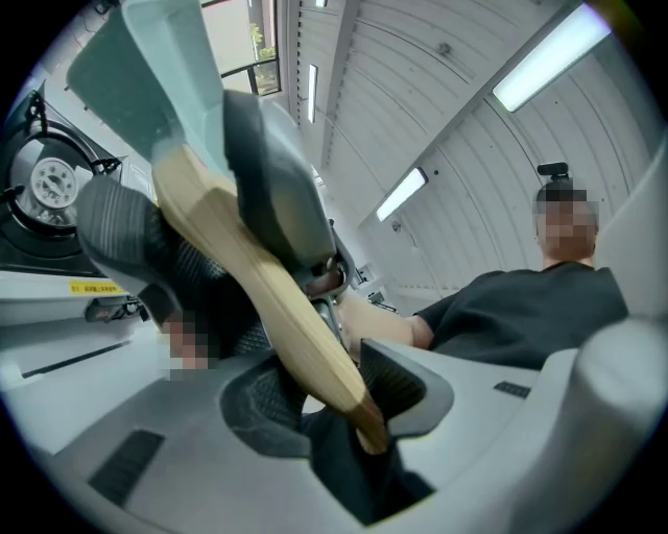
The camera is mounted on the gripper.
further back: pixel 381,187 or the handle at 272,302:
Pixel 381,187
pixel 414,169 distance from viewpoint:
139 centimeters
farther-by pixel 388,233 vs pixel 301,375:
282 centimeters
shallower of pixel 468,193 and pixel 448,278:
Pixel 468,193
